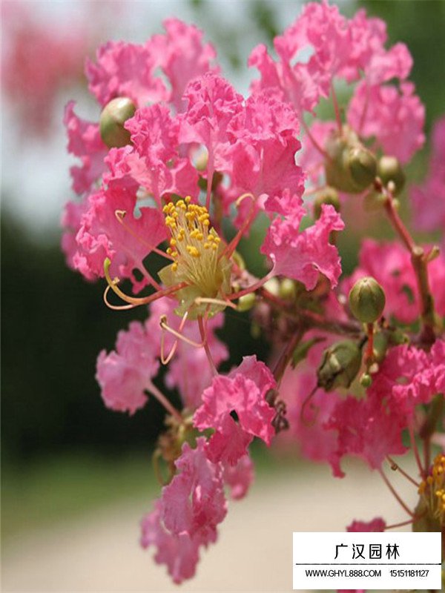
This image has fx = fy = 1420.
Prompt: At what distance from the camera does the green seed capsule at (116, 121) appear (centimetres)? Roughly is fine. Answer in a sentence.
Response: Its depth is about 21 cm.

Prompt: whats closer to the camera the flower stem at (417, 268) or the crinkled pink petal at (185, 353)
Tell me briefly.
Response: The flower stem, by the look of it.

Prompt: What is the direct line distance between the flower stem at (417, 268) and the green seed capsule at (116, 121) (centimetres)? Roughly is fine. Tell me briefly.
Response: About 5 cm, straight-line.

